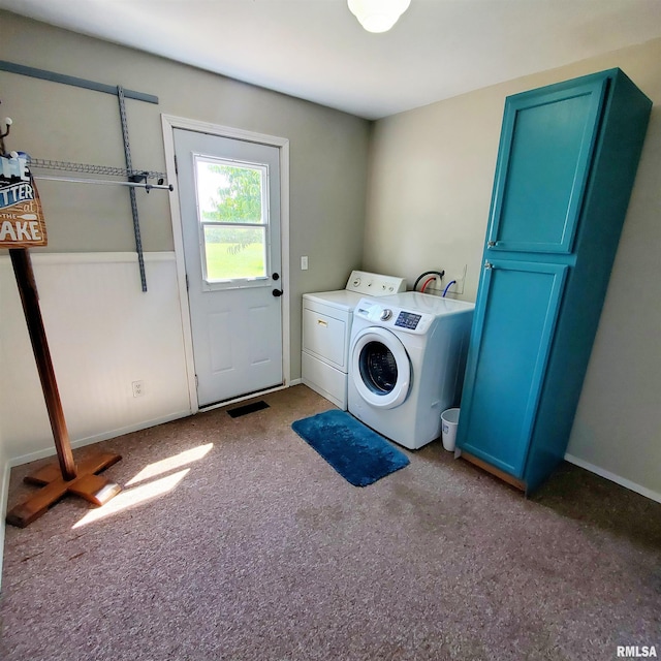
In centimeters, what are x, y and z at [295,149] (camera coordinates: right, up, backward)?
(-27, 143, -267)

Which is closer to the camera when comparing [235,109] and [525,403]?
[525,403]

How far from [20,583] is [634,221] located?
3.31 meters

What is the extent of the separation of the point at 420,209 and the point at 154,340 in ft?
7.47

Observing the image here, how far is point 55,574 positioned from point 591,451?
2.88 metres

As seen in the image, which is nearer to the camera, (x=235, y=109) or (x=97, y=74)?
(x=97, y=74)

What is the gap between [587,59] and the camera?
73.3 inches

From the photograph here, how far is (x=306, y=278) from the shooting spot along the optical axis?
2.99m

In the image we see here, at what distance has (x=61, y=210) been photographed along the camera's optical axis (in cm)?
189

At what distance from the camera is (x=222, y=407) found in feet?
9.01

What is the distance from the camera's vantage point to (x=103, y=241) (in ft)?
6.63

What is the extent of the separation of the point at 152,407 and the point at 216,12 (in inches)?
91.6

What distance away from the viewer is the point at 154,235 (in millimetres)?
2191

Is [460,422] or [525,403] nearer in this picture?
[525,403]

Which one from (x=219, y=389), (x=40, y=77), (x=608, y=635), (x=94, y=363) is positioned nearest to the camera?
(x=608, y=635)

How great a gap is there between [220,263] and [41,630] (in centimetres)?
205

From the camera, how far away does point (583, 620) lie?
1277 millimetres

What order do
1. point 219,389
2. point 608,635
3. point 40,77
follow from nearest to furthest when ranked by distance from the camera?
1. point 608,635
2. point 40,77
3. point 219,389

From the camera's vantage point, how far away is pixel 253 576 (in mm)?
1413

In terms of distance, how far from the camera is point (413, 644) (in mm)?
1187

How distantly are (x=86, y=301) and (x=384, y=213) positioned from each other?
2404mm

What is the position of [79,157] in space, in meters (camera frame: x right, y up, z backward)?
(-1.40, 0.96, -1.88)

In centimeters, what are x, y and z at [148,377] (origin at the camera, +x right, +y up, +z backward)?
(-127, -33, -236)
